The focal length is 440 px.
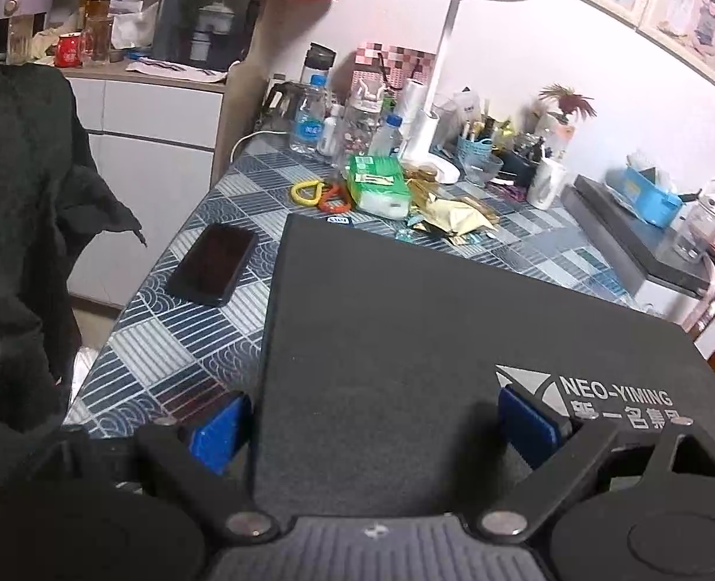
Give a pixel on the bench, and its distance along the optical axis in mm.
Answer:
[168,343], 420 mm

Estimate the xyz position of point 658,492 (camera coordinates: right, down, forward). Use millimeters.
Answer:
(53, 36, 58)

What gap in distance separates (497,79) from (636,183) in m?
0.543

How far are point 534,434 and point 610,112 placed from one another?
1.474m

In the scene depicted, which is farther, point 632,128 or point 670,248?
point 632,128

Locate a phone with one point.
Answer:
[212, 263]

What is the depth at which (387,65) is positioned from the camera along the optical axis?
3.498 feet

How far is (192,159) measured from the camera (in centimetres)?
95.3

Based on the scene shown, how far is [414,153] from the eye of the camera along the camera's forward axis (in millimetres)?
1025

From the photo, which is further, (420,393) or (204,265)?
(204,265)

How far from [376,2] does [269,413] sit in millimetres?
1271

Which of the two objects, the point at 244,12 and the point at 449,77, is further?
the point at 449,77

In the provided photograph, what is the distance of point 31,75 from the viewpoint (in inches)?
14.93

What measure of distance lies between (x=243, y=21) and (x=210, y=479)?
107.6 centimetres

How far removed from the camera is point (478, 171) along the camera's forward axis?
1.062 m

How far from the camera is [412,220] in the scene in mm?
758

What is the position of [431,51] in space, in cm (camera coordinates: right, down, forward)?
(21.3, -70.3, 113.5)

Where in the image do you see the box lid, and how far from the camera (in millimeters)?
(431,350), 159 millimeters

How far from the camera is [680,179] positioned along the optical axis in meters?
1.285

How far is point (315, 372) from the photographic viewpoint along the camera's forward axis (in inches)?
5.40
